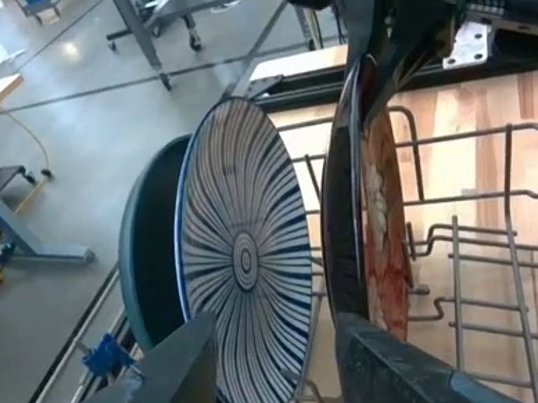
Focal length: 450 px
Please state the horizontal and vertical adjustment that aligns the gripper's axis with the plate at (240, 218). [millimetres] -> left 9mm, down 28mm
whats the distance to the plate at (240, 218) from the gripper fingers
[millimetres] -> 204mm
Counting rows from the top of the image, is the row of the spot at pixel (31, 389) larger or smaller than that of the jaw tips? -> larger
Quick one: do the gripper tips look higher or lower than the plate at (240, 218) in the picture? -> lower
